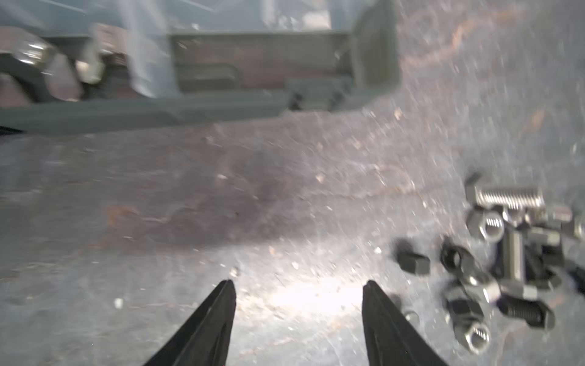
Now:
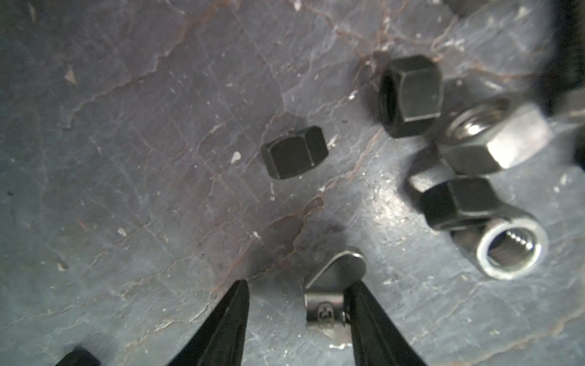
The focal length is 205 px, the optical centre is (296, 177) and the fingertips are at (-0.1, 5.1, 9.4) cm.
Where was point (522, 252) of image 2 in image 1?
[482, 341]
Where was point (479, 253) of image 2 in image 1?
[467, 337]
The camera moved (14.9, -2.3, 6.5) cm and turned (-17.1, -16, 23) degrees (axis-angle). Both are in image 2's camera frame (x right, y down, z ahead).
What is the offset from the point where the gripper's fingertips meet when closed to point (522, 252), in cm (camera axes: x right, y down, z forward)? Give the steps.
Match in image 1: (482, 341)
Lens distortion: small
Without the rotation = (482, 341) rotated by (17.1, 16, -23) degrees = (637, 192)
Shift in x = 637 - 522 = 115 px
Pixels from centre = 637 - 296 = 341 px
Depth = (focal length * move right - pixels from centre * move ahead) / shift = (205 * 14.9 - 341 * 6.5) / 115 = (3054.5 - 2216.5) / 115 = 838 / 115 = 7.3 cm
Right of the camera = (x - centre x) * depth / focal length = (522 - 296) * 7.3 / 205 = 8.0 cm
Down from the camera = (y - centre y) * depth / focal length = (252 - 177) * 7.3 / 205 = 2.7 cm
From the fingertips = (right, down, depth) - fingertips = (8.0, 2.7, 7.3) - (-0.1, 5.1, 9.4) = (8.1, -2.4, -2.1) cm
Between the fingers? no
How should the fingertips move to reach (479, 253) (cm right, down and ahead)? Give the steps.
Match in image 1: (467, 337)
Lens distortion: small
Without the rotation = (467, 337) rotated by (17.1, 16, -23) degrees = (611, 193)
Shift in x = 611 - 479 = 132 px
Pixels from centre = 611 - 296 = 315 px
Depth = (focal length * move right - pixels from centre * move ahead) / shift = (205 * 14.9 - 315 * 6.5) / 132 = (3054.5 - 2047.5) / 132 = 1007 / 132 = 7.6 cm
Right of the camera = (x - centre x) * depth / focal length = (479 - 296) * 7.6 / 205 = 6.8 cm
Down from the camera = (y - centre y) * depth / focal length = (253 - 177) * 7.6 / 205 = 2.8 cm
From the fingertips = (right, down, depth) - fingertips = (6.8, 2.8, 7.6) - (-0.1, 5.1, 9.4) = (6.9, -2.3, -1.8) cm
Between the fingers? no
